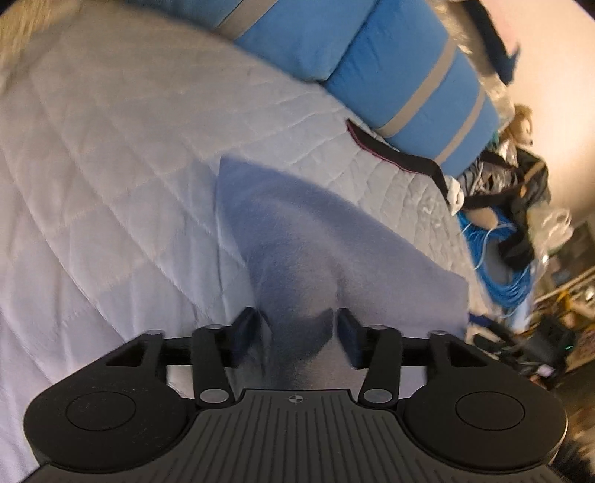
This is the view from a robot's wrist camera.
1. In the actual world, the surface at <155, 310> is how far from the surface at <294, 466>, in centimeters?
Around 11.7 centimetres
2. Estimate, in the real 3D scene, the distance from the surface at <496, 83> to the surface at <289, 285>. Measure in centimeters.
Around 98.8 centimetres
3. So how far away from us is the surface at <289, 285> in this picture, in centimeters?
Around 14.5 centimetres
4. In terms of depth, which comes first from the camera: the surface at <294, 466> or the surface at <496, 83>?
The surface at <294, 466>
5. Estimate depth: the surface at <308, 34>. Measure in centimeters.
Around 33.7 centimetres
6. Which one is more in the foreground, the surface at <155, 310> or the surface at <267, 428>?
The surface at <267, 428>
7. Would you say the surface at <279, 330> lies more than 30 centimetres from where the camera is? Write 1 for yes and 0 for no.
0
